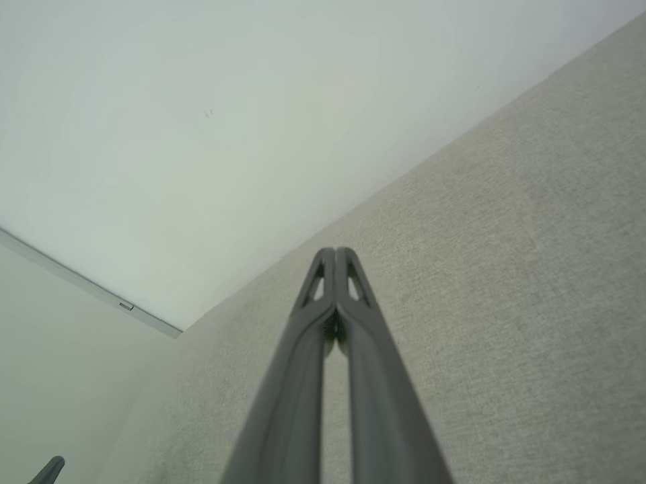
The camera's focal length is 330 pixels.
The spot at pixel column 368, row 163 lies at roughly 63 centimeters from the camera.
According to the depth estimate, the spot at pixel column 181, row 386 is 51 centimeters from the camera.
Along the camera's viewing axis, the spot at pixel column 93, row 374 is 91 centimeters out.
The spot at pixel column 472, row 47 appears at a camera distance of 49 centimeters.
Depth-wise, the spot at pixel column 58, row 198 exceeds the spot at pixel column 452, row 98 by 24 centimeters.
